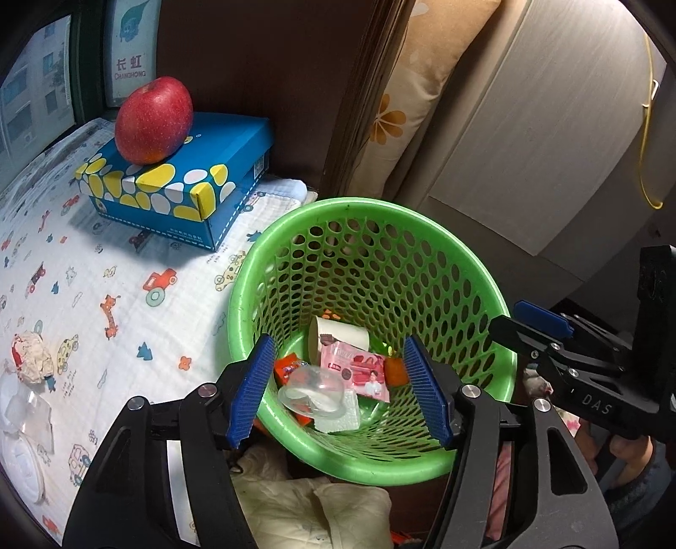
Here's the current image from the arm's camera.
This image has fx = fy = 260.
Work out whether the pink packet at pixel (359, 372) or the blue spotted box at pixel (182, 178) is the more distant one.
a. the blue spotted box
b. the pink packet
b
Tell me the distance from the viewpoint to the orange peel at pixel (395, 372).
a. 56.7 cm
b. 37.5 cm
b
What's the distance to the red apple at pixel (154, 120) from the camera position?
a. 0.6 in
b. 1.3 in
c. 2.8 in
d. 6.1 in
d
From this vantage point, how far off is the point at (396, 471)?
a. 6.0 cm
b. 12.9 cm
b
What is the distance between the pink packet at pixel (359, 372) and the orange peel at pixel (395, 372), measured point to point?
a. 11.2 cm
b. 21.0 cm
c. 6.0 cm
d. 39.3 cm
c
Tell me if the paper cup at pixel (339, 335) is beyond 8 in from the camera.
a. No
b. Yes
b
